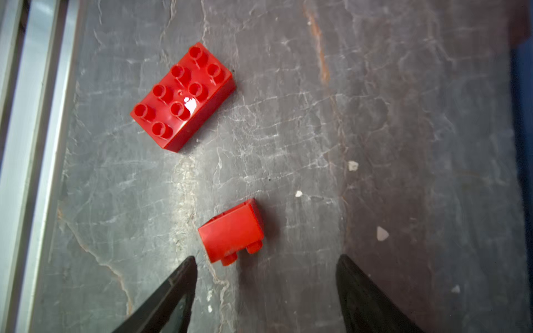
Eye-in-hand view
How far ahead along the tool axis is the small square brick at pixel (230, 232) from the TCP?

About 1.3 cm, forward only.

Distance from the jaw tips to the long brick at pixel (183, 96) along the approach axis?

The long brick at pixel (183, 96): 6.4 cm.

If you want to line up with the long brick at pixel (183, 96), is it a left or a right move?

Left!

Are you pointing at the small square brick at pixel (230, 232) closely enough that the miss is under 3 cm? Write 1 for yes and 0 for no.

1

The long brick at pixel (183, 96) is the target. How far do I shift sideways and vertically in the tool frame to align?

Move 5.0 cm to the left and 6.8 cm up.

